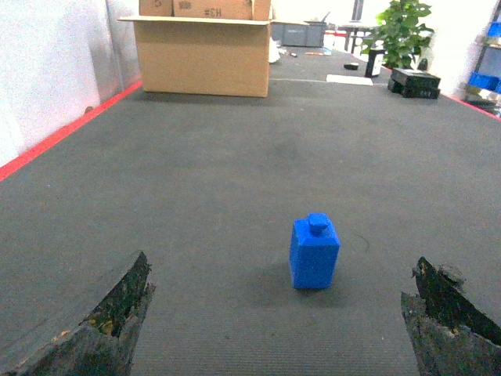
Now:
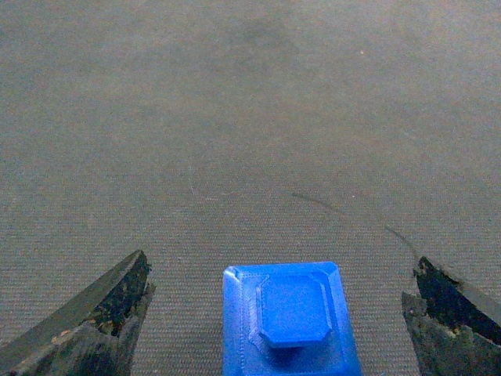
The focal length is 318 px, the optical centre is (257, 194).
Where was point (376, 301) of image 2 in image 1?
[350, 256]
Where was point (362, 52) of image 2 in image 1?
[340, 161]
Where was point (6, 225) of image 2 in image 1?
[181, 228]
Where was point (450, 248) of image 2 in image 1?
[383, 240]
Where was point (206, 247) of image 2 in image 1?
[273, 237]
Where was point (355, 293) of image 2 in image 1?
[340, 253]
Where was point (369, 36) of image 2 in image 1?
[344, 153]
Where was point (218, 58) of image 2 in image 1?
[262, 163]
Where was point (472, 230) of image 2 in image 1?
[393, 234]
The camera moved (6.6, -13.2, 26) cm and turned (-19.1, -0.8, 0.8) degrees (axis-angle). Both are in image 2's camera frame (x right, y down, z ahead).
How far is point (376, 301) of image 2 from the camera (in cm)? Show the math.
Same point in image 1: (350, 256)
Lens distortion: small
Corrected for the turn = (350, 256) rotated by (19.1, 0.8, -0.8) degrees = (354, 148)
Disparity in y = 148 − 301 = -153 px
Pixels from centre = 148 − 194 = -46 px
Depth = (focal length × move down − pixels from centre × move ahead) ÷ disparity = (318 × (-13.2) − (-46) × 26) ÷ (-153) = (-4197.6 − (-1196)) ÷ (-153) = -3001.6 ÷ (-153) = 19.6 cm
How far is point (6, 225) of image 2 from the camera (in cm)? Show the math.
Same point in image 1: (181, 228)
Lens distortion: small
Corrected for the turn = (181, 228) rotated by (19.1, 0.8, -0.8) degrees = (184, 122)
Disparity in x = 184 − 6 = 178 px
Pixels from centre = 184 − 257 = -73 px
Depth = (focal length × move right − pixels from centre × move ahead) ÷ disparity = (318 × 6.6 − (-73) × 26) ÷ 178 = (2098.8 − (-1898)) ÷ 178 = 3996.8 ÷ 178 = 22.5 cm
